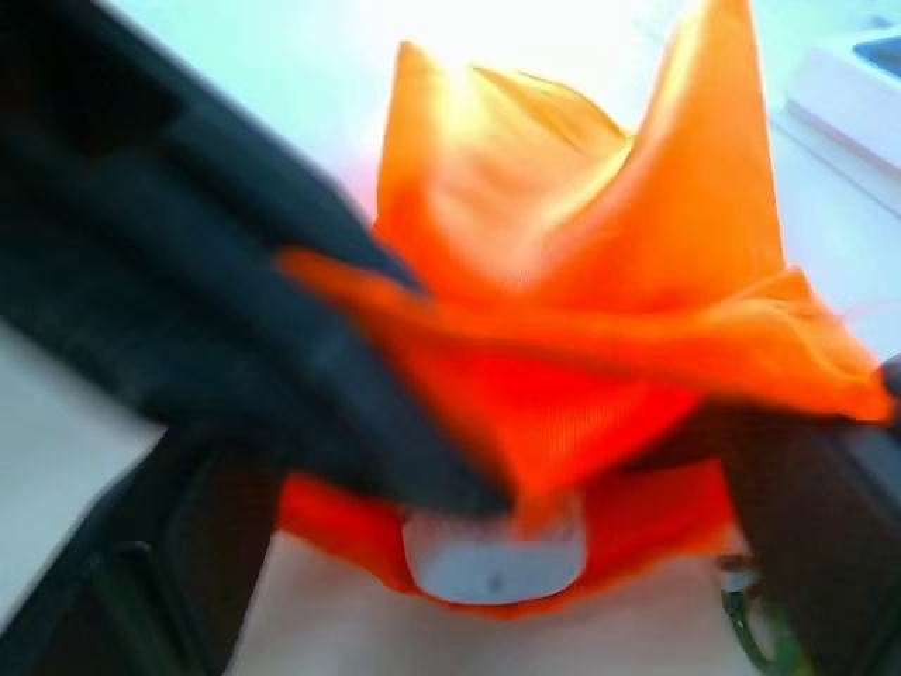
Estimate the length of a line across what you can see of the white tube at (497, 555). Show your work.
Actual size ≈ 2.9 cm
Edges: (407, 564), (586, 547)
Apparent size = sqrt((586 - 407)^2 + (564 - 547)^2) = 180 px
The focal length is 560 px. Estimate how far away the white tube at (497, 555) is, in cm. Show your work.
Depth = focal length * actual size / apparent size = 560 * 2.9 / 180 = 9.0 cm
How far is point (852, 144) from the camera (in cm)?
24.4
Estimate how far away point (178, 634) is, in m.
0.060
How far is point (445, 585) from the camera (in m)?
0.091
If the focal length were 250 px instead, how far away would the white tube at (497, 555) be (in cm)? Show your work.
Depth = focal length * actual size / apparent size = 250 * 2.9 / 180 = 4.0 cm
